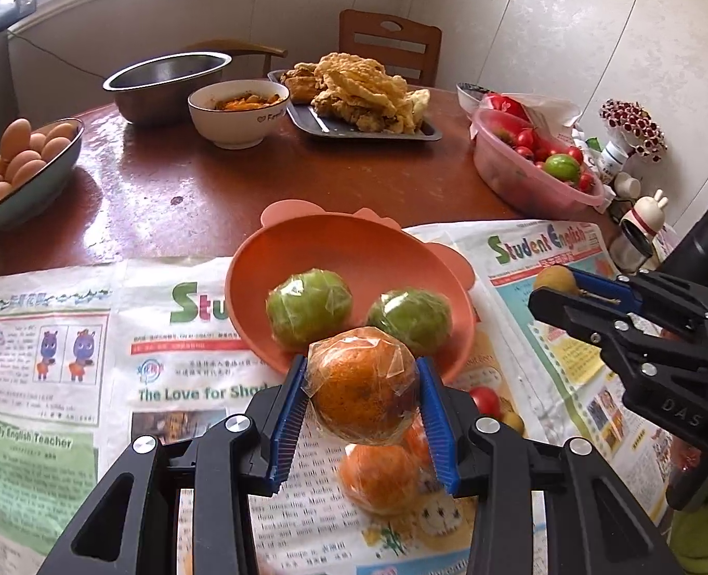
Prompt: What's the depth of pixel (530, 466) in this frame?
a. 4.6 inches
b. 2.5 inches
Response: b

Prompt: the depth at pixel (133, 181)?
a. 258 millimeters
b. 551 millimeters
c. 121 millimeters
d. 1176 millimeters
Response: a

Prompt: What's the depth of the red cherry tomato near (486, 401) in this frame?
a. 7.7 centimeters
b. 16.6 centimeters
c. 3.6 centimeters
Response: b

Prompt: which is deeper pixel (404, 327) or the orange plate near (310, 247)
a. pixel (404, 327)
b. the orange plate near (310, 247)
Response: b

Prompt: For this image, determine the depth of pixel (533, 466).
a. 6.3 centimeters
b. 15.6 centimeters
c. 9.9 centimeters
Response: a

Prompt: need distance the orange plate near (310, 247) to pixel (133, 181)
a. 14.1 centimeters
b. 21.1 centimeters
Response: b

